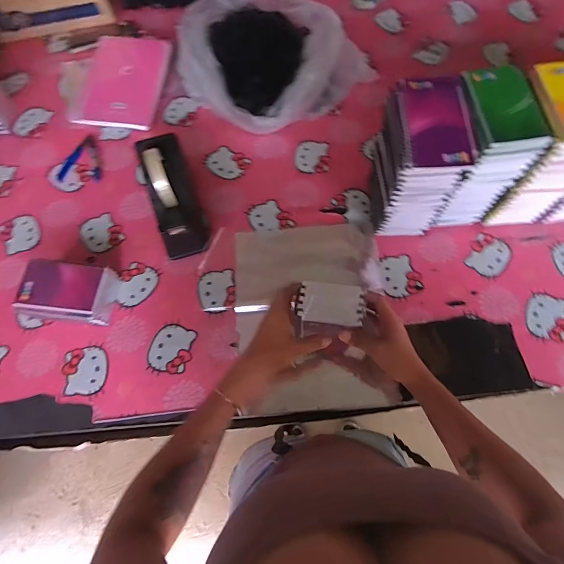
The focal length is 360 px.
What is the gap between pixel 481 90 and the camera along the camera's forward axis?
0.529 metres

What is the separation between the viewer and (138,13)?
91.3cm

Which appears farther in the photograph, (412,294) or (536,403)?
(536,403)

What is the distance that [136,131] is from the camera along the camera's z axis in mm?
784

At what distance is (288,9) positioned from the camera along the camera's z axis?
0.782 meters

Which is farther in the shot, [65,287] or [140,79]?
[140,79]

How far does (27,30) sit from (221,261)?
0.801m

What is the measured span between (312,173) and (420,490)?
592 mm

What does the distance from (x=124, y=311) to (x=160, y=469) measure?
319mm

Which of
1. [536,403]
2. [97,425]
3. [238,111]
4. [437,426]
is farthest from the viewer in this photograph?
[536,403]

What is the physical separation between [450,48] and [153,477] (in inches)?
39.91

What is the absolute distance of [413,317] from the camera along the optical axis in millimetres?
612

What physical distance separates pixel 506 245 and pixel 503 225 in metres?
0.042

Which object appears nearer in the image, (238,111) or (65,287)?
(65,287)

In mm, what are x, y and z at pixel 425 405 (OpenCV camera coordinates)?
(196, 169, 476)

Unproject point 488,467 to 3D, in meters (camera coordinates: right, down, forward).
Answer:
(0.247, 0.222, 0.411)

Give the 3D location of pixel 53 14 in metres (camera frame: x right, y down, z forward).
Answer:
(-0.530, -0.617, 0.876)

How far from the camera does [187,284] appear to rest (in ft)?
2.117

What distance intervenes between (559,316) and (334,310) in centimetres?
42.3

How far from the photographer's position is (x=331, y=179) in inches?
28.30

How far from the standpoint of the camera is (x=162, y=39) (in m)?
0.830

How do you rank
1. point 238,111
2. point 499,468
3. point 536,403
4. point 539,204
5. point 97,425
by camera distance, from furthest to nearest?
point 536,403
point 238,111
point 539,204
point 97,425
point 499,468

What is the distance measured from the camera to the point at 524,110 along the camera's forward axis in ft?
1.625
